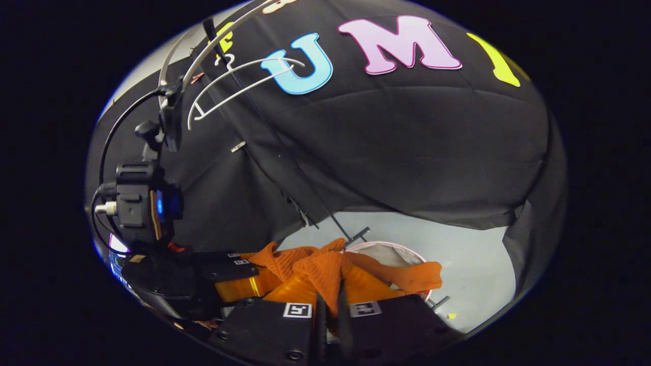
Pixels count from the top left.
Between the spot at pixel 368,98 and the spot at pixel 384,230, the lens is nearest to the spot at pixel 368,98.
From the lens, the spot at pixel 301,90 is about 56 centimeters away.
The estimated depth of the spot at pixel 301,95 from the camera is 58 centimeters.
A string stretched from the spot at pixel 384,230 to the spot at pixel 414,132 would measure 73 centimeters.
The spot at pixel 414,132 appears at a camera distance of 51 centimeters.
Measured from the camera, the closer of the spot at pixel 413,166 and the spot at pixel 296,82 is the spot at pixel 296,82.
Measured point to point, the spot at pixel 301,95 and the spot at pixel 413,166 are 59 centimeters apart.
